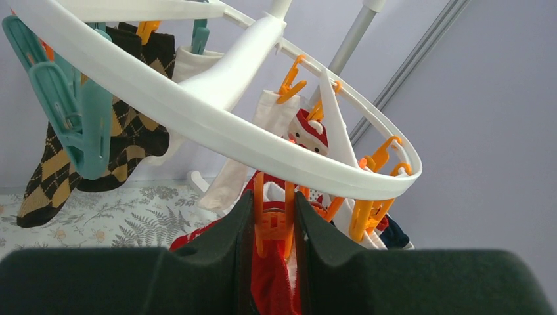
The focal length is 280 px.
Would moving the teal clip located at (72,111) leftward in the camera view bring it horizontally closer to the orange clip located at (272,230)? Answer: No.
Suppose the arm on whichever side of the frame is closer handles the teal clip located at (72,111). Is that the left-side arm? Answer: Yes.
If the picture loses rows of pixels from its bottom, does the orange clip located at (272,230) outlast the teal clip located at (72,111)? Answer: No.
